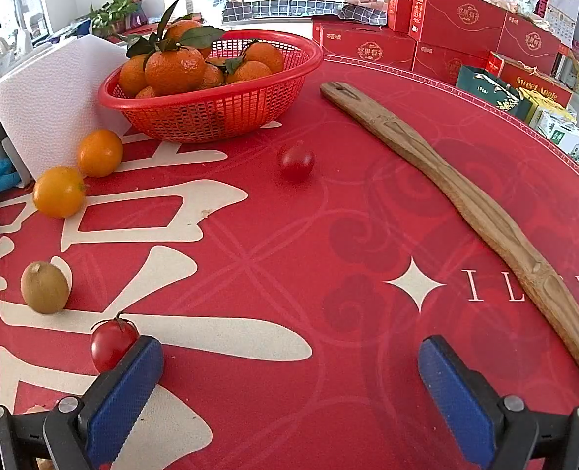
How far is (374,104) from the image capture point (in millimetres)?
220

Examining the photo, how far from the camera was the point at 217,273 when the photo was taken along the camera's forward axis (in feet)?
0.43

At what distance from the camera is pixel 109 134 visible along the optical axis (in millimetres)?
168

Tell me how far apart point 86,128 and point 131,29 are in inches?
69.20

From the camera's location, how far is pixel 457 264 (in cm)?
13.5

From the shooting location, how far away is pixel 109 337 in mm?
91

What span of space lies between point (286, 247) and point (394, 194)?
0.237ft

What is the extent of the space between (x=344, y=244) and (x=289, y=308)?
4.2 cm

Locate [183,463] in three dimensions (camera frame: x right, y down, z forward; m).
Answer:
(-0.039, 0.081, 0.081)

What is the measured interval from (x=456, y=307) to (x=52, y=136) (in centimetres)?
25.6

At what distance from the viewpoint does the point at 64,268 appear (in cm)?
13.3

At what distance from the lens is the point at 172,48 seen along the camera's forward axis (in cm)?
15.9

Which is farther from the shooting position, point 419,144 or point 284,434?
point 419,144

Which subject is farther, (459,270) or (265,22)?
(265,22)

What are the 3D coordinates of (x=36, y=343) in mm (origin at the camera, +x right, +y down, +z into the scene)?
(-128, 52, 105)

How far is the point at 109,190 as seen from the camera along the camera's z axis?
0.562ft

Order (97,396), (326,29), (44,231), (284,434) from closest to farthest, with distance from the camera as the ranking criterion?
(97,396) < (284,434) < (44,231) < (326,29)
